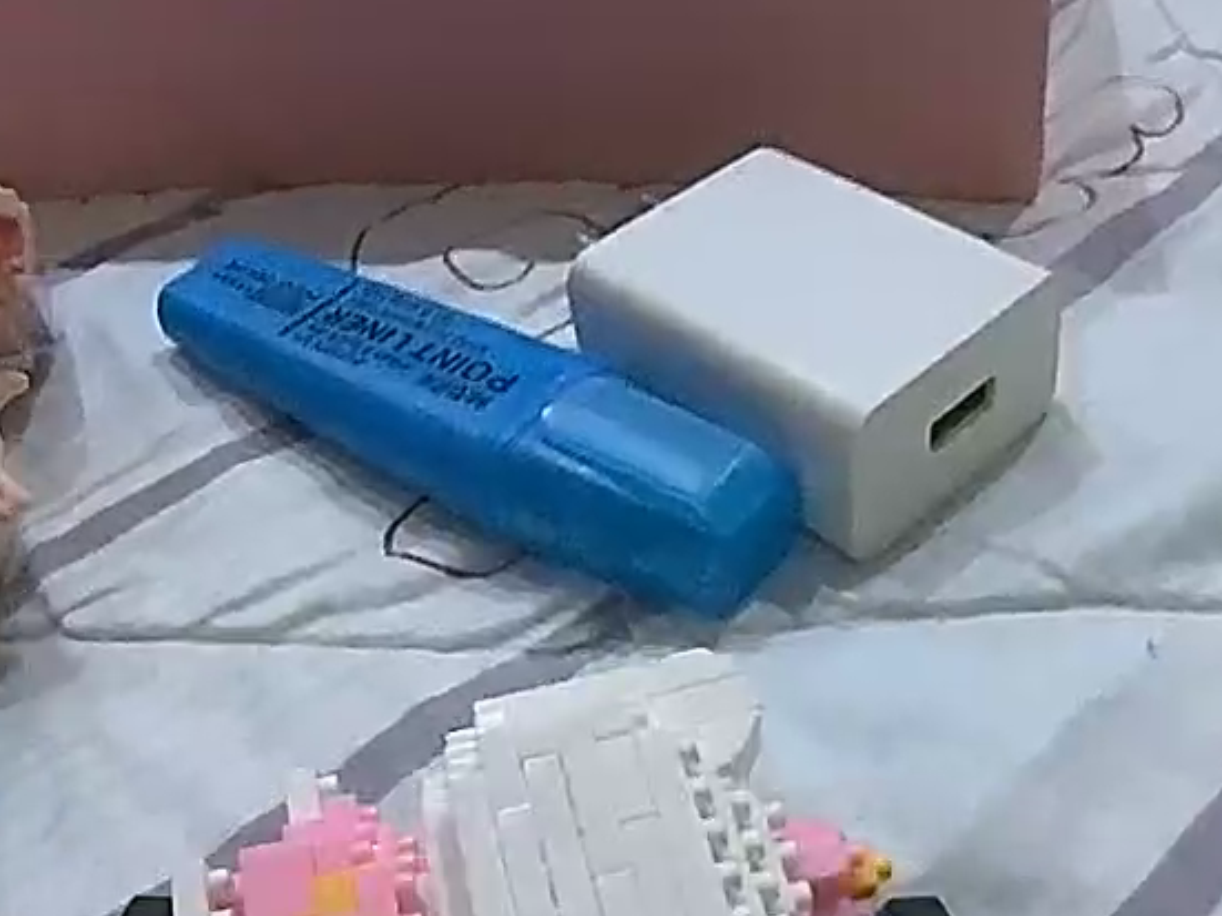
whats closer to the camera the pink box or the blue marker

blue marker

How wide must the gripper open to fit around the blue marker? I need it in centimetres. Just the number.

2.4

